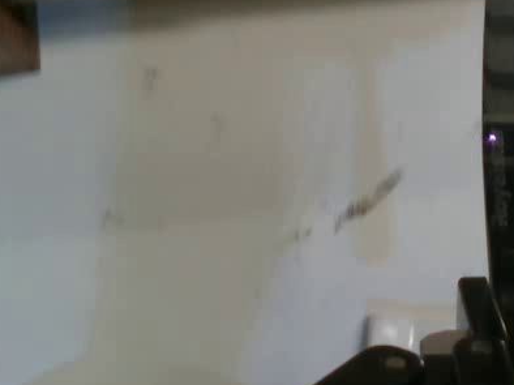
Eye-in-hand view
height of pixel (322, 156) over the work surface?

About 0.0 cm.

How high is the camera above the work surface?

About 41.3 cm.

